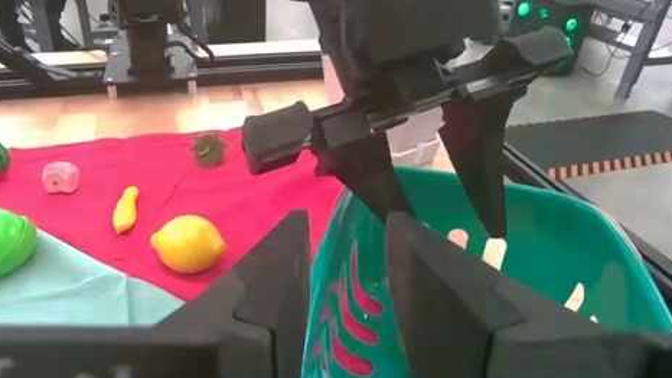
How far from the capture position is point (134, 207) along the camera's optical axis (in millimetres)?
409

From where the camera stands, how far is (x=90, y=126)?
0.547 meters

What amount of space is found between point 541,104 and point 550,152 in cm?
60.1

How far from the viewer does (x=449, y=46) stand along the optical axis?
0.218 meters

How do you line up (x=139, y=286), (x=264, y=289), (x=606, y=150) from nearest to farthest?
(x=264, y=289) → (x=139, y=286) → (x=606, y=150)

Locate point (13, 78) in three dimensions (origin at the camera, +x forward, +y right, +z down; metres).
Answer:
(0.602, -0.441, -0.151)

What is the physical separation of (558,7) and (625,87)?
0.650 m

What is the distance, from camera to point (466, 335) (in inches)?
2.76

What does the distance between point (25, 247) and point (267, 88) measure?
0.412 meters

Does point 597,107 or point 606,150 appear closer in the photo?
point 606,150

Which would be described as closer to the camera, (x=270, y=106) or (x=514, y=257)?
(x=514, y=257)

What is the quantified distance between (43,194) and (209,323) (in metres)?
0.441

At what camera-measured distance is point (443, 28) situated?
21.0 centimetres

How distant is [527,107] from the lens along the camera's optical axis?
2.793m

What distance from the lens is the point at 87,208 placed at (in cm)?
40.8

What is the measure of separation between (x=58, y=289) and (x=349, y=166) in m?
0.237

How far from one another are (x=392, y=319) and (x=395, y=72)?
0.180 metres

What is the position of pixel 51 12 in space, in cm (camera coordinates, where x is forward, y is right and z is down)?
(182.6, -118.3, -73.3)

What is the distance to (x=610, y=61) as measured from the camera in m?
3.374

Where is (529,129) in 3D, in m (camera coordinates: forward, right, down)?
(2.558, 1.025, -0.321)

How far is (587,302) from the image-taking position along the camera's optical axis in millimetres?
289

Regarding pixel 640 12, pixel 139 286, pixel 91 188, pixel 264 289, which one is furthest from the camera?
pixel 640 12

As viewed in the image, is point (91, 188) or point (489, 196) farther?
point (91, 188)
